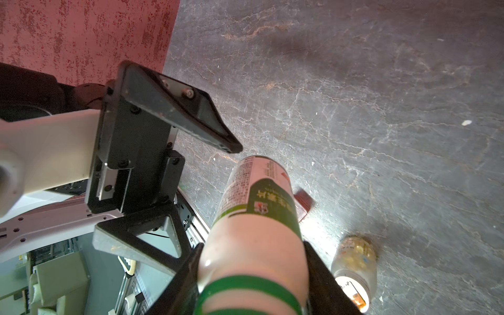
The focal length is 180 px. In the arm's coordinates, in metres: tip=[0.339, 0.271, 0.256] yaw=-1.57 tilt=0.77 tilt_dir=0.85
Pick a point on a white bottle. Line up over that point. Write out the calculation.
White bottle: at (252, 270)
Where the gripper would land: (334, 187)
Error right in the image ≈ 0.021 m (measured parallel to the ground, though from here the point appears left of the landing spot)
Error up in the image ≈ 0.011 m (measured parallel to the ground, though from here the point appears below the landing spot)
Image right, in the arm's axes = (cos(yaw), sin(yaw)) = (cos(-1.57), sin(-1.57)) = (0.001, -1.000)
Image up, in the arm's axes = (-sin(yaw), cos(yaw)) = (1.000, 0.001)
Move = error right * image right + error up * image up = 0.021 * (0.001, -1.000) + 0.011 * (1.000, 0.001) = (0.011, -0.021) m
Target = tip + move = (0.339, 0.271) + (0.011, -0.021) = (0.350, 0.250) m
Distance to move = sqrt(0.011^2 + (-0.021)^2) = 0.024 m
Lined up to begin with (within 0.02 m)? 0.024 >= 0.02, so no
